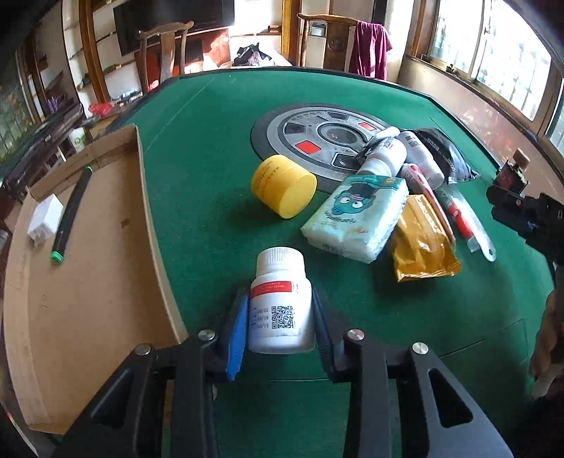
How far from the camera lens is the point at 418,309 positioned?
129 millimetres

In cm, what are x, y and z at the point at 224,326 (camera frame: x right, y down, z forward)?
(-2.3, 3.6, 8.0)

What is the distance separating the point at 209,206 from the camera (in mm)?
177

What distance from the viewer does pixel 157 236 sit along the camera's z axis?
15.9cm

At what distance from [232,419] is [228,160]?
0.226 metres

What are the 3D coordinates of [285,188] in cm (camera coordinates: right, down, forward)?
(0.3, -3.5, 15.2)

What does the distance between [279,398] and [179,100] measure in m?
0.482

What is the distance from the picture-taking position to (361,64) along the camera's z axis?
82.1 centimetres

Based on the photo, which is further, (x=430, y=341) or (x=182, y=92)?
(x=182, y=92)

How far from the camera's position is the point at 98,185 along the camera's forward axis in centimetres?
17.4

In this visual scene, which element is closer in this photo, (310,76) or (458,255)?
(458,255)

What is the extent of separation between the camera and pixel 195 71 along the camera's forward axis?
4.890ft

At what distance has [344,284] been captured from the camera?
142mm

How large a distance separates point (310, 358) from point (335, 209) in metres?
0.100

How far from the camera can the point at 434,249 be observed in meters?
0.131

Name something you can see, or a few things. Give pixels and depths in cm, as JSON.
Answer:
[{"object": "green-felt mahjong desk", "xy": [211, 116], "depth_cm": 28.0}, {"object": "bottle", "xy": [280, 303], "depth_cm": 9.7}, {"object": "tissue pack", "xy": [356, 218], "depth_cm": 13.7}, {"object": "yellow packet", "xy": [421, 247], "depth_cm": 13.1}]

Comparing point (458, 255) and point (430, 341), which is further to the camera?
point (458, 255)

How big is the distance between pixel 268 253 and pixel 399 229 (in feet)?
0.312
